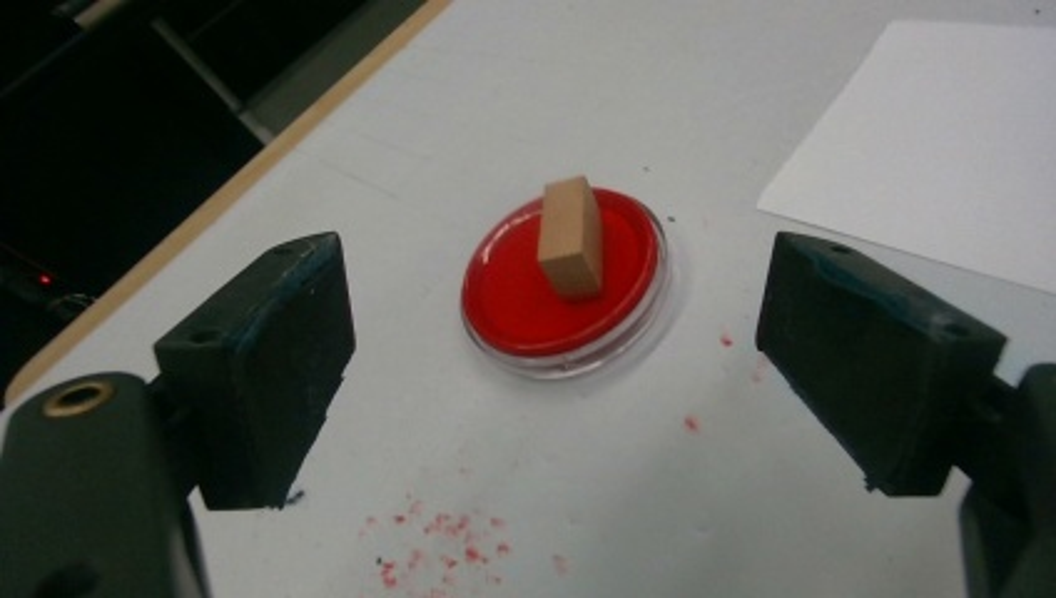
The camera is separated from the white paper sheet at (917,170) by 17.6 cm.
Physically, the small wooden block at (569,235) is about 4.0 cm in length.
